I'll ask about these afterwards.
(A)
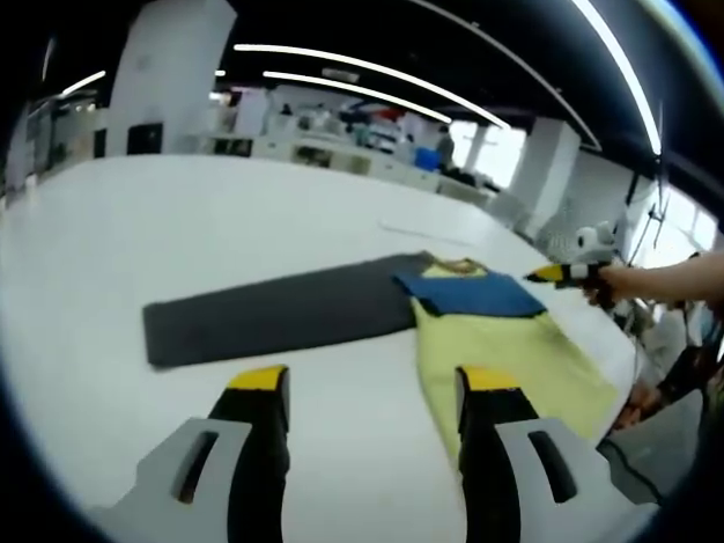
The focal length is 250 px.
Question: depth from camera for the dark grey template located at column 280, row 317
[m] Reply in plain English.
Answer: Estimated at 0.250 m.

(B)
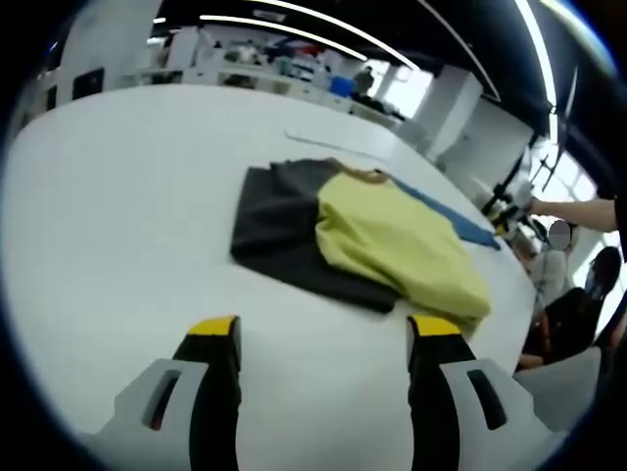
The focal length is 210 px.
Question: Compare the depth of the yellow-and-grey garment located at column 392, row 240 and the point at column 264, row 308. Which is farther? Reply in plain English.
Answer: the yellow-and-grey garment located at column 392, row 240

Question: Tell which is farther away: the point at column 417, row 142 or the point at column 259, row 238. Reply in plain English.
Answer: The point at column 417, row 142 is further away.

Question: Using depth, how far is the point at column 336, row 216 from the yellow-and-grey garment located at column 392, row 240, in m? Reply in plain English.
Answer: Around 0.068 m, point to point.

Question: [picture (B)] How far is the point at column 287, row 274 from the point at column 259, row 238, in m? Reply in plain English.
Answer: approx 0.040 m

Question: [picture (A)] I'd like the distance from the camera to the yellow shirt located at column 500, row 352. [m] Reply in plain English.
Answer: Maybe 0.277 m.

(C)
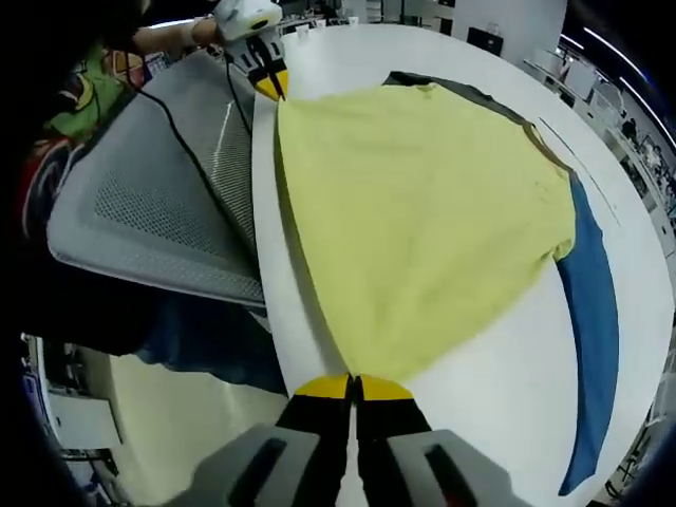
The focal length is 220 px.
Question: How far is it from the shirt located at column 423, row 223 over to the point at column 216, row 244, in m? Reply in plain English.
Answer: About 0.164 m, straight-line.

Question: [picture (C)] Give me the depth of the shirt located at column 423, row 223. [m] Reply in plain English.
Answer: Maybe 0.170 m.

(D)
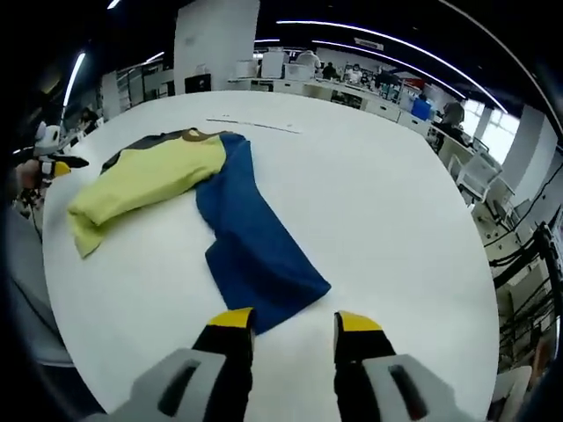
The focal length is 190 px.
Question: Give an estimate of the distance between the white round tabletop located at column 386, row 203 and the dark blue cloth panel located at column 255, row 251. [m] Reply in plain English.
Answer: My estimate is 0.196 m.

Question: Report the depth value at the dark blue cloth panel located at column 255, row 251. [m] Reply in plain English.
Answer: 0.150 m, roughly.

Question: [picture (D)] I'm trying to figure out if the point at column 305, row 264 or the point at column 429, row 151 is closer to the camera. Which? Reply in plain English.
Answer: Should be the point at column 305, row 264.

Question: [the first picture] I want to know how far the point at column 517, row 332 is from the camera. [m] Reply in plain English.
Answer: I'd estimate 0.323 m.

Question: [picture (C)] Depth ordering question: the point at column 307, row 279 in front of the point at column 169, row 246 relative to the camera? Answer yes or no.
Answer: no

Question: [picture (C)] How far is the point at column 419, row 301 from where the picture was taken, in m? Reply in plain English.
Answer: Its depth is about 0.143 m.

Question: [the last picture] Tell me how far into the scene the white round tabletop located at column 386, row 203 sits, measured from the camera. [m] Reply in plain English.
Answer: The depth is 0.240 m.

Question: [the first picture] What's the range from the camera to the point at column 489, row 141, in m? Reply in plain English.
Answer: Roughly 4.534 m from the viewpoint.

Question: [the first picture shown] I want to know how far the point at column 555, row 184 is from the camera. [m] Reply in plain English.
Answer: The camera is 2.996 m from the point at column 555, row 184.

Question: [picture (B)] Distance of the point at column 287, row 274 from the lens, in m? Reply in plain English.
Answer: Maybe 0.171 m.

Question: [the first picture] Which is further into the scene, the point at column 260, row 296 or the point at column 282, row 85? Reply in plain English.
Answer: Looks like the point at column 282, row 85.

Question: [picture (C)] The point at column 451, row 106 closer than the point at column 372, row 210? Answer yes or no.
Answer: no

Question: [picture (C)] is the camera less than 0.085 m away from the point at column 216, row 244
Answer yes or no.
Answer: no

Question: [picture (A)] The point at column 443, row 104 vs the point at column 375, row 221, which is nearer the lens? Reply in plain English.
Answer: Should be the point at column 375, row 221.

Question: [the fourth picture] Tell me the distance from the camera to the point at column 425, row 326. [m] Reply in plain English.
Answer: About 0.123 m from the camera.

